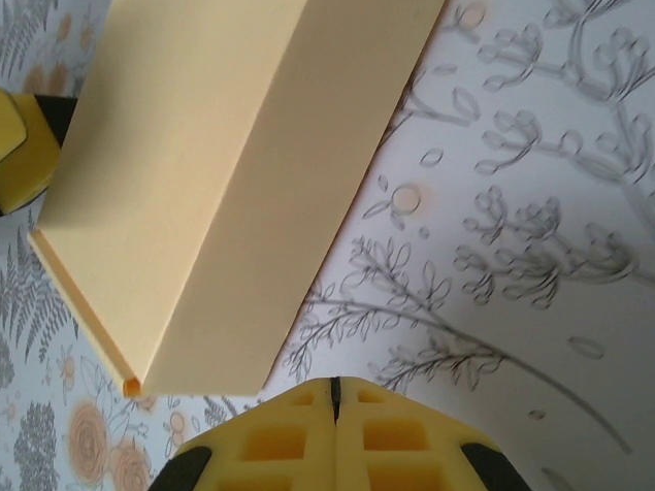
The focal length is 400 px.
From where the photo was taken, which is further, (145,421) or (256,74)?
(145,421)

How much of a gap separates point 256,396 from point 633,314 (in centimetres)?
11.5

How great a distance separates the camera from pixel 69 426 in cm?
21.5

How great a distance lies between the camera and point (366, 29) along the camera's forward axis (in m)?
0.104

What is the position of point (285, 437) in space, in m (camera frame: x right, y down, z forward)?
(-0.007, 0.034, 0.071)

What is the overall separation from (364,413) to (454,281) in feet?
0.164

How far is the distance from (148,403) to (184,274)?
104 millimetres

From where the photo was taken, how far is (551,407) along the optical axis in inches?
3.65

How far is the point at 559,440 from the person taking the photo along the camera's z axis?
0.298 feet

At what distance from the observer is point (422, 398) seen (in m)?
0.110

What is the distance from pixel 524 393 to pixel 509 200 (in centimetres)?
4.8

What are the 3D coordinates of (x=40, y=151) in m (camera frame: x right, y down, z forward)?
(-0.128, -0.042, 0.179)

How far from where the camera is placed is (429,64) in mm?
119

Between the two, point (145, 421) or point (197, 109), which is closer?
point (197, 109)

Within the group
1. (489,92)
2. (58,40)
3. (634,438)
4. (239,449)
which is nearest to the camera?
(239,449)

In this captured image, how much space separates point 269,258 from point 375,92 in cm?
5.7

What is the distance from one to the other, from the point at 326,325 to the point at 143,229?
6.3cm

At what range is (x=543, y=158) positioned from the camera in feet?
0.326

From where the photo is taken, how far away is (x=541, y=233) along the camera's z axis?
98 mm

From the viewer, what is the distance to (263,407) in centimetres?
7.5

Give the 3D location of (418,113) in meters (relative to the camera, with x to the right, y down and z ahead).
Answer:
(0.027, -0.039, 0.120)

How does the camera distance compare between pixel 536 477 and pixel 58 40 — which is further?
pixel 58 40

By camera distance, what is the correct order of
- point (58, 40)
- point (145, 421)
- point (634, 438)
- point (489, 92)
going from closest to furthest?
point (634, 438), point (489, 92), point (145, 421), point (58, 40)
